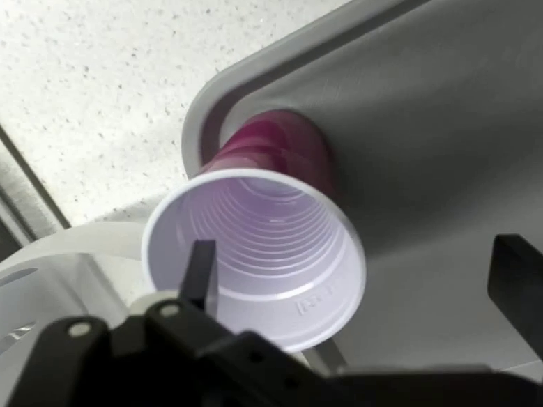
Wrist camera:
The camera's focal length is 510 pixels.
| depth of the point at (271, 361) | 9.0 centimeters. |
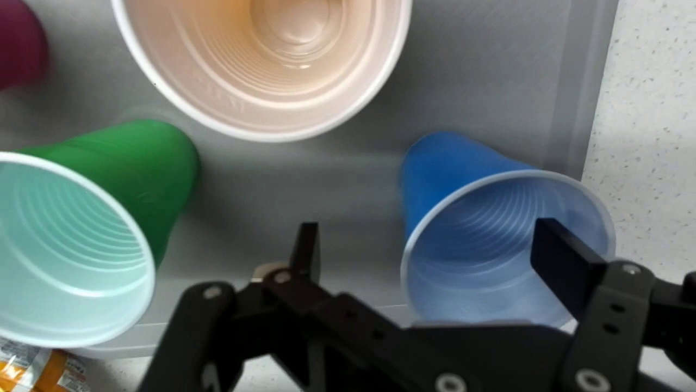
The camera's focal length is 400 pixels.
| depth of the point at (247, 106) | 16.0 centimeters. |
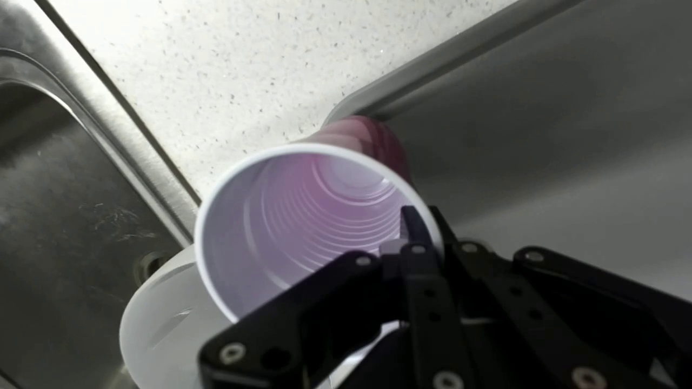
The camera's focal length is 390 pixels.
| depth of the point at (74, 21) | 26.3 centimeters. |
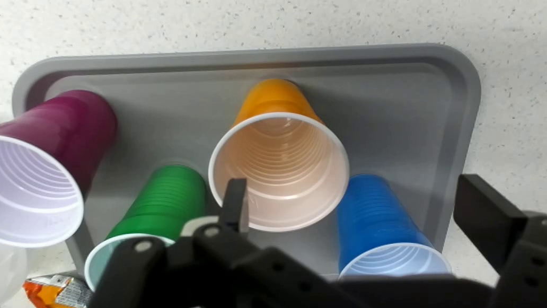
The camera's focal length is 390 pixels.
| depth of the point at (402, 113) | 36.5 centimeters. |
